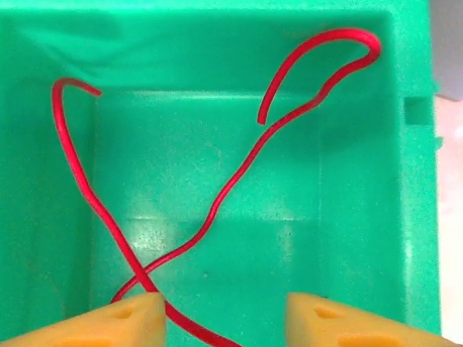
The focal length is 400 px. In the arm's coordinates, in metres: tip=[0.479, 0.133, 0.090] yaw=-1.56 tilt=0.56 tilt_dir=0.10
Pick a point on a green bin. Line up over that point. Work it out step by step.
Green bin: pixel (21, 220)
Spot straight below the gripper: (233, 265)
Gap right in the image ≈ -0.060 m
Gap up in the image ≈ 0.021 m
Image right, in the arm's axes = (cos(yaw), sin(yaw)) = (cos(-1.56), sin(-1.56)) = (0.011, -1.000)
Image up, in the arm's axes = (-sin(yaw), cos(yaw)) = (1.000, 0.011)
Move = gap right * image right + gap up * image up = -0.060 * (0.011, -1.000) + 0.021 * (1.000, 0.011) = (0.020, 0.060) m
Goal = tip + move = (0.479, 0.133) + (0.020, 0.060) = (0.499, 0.193) m
Distance to move = sqrt(0.020^2 + 0.060^2) = 0.063 m
Lined up before the move (within 0.02 m)? 0.063 >= 0.02, so no
